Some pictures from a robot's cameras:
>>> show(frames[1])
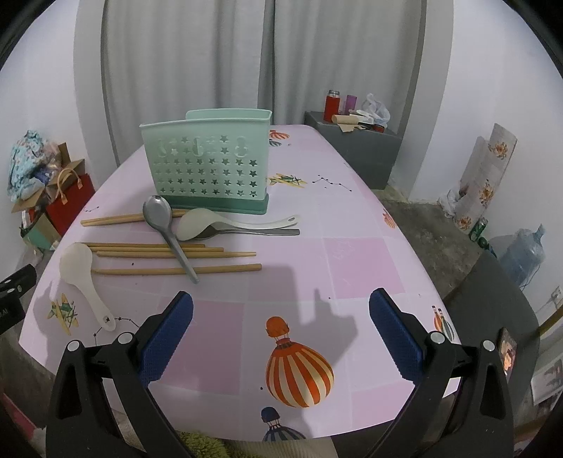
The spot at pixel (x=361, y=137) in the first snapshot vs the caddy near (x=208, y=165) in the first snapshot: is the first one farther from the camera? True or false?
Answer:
True
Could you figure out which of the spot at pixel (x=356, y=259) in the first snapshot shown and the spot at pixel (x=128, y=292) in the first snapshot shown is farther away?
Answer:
The spot at pixel (x=356, y=259) in the first snapshot shown
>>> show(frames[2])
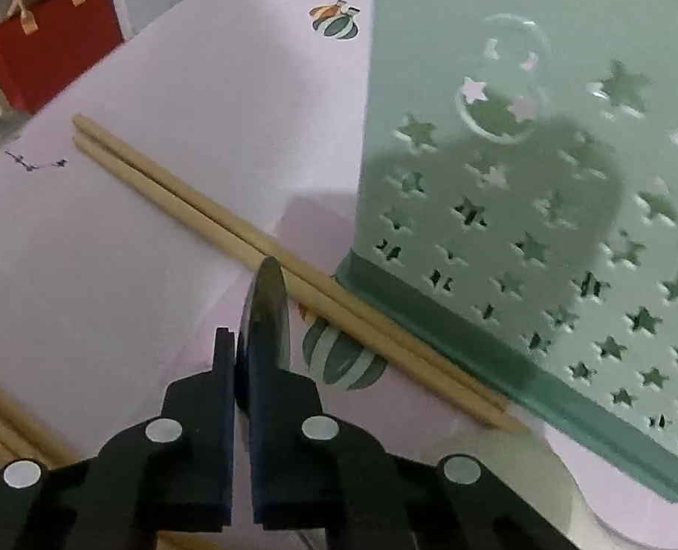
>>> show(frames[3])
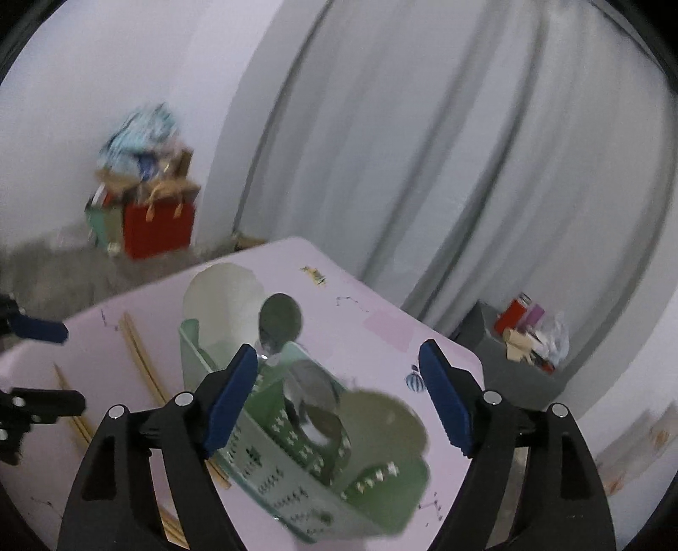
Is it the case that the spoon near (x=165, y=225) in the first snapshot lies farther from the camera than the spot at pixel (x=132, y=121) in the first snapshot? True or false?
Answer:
False
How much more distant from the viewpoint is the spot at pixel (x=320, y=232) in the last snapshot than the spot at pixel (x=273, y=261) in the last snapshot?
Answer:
Approximately 81 centimetres
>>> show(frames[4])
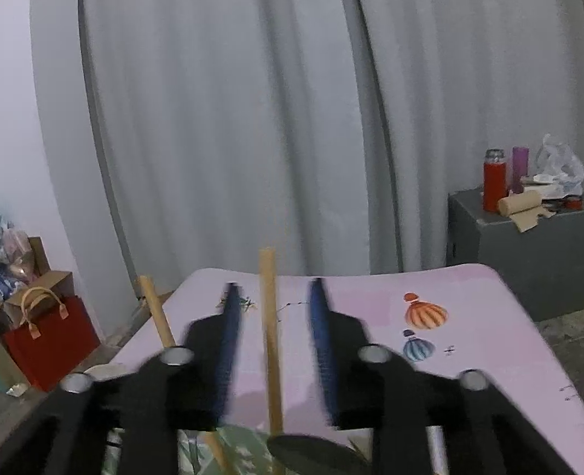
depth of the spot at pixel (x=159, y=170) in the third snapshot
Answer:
Approximately 96 centimetres
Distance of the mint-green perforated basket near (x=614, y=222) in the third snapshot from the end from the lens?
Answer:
Approximately 11 centimetres
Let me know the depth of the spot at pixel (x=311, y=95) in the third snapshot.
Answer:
Approximately 108 centimetres
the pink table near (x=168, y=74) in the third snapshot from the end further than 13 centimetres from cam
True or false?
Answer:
True
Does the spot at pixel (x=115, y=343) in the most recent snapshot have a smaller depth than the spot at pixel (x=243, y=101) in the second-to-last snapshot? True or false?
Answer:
False
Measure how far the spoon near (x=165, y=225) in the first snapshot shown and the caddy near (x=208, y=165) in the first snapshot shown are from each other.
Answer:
Approximately 11 centimetres
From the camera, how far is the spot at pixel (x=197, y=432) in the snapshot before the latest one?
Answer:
Approximately 6 centimetres
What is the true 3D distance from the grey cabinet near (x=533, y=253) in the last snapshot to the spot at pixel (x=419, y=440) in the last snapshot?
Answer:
Approximately 112 centimetres
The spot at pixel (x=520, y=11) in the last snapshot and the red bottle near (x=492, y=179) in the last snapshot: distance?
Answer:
Approximately 71 centimetres
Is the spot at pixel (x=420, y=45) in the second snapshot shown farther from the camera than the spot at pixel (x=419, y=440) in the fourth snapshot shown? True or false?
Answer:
True
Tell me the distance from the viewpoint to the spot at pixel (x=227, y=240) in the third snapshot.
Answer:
Approximately 146 centimetres
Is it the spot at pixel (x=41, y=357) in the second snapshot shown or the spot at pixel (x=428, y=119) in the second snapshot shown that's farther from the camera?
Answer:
The spot at pixel (x=41, y=357) in the second snapshot shown
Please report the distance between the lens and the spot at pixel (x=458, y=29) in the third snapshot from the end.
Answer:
Approximately 9 centimetres
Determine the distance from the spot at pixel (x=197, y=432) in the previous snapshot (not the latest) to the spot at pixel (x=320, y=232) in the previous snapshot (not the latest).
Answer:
Approximately 128 centimetres
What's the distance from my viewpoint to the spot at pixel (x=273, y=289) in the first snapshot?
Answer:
Approximately 23 centimetres
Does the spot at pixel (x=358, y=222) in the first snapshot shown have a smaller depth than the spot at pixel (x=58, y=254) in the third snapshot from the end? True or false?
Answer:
False
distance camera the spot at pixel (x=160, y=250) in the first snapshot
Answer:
Approximately 26 centimetres
